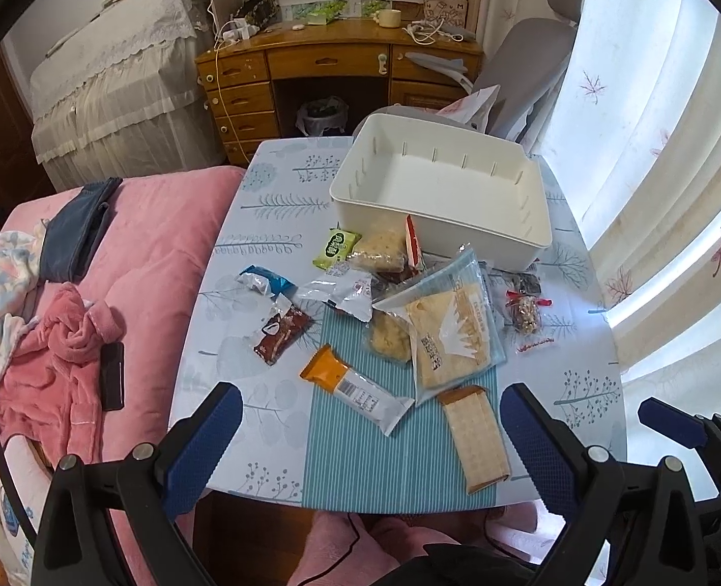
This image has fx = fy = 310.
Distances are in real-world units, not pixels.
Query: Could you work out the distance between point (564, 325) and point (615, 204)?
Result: About 22.1 cm apart.
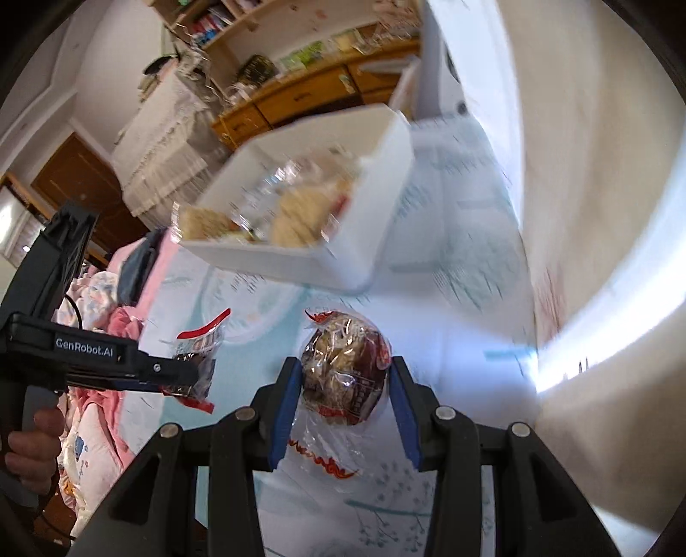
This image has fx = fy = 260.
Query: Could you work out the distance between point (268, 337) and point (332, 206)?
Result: About 15.5 cm apart.
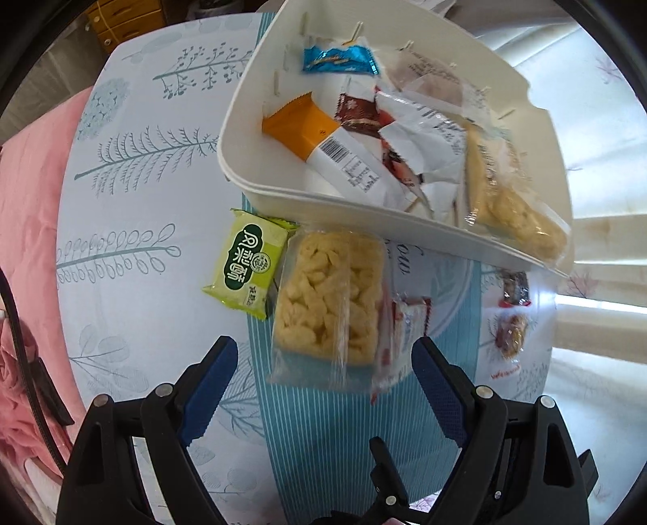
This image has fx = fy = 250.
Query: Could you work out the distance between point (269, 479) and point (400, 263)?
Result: About 24.0 cm apart.
